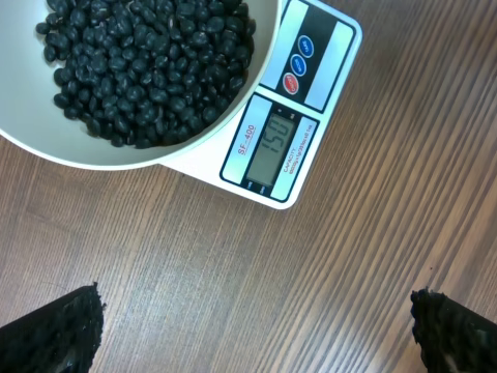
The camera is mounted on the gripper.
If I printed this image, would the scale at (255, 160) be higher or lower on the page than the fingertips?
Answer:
higher
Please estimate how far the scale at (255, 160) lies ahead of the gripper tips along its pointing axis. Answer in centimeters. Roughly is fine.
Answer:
16 centimeters
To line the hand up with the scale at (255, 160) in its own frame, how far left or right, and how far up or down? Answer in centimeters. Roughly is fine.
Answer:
1 centimeter left / 2 centimeters down
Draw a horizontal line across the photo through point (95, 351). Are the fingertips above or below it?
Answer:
above
